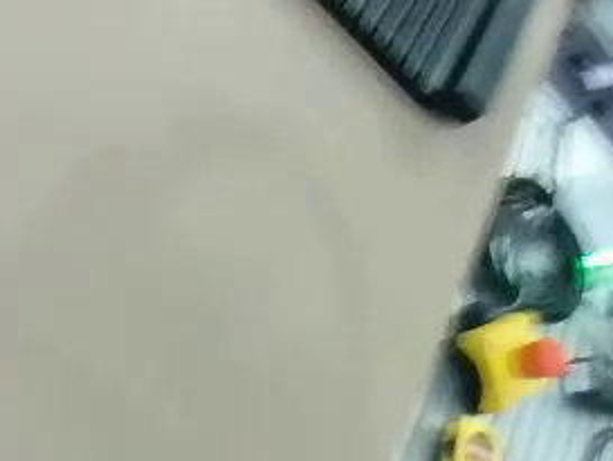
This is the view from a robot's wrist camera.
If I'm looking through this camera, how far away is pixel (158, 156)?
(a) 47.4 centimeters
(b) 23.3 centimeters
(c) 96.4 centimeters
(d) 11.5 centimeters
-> a
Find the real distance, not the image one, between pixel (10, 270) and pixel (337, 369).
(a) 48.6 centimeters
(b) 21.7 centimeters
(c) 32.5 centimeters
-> b
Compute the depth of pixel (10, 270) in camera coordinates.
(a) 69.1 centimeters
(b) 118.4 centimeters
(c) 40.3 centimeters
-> c
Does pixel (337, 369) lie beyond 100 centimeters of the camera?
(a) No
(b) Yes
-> a
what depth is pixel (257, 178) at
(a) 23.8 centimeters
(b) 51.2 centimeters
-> b
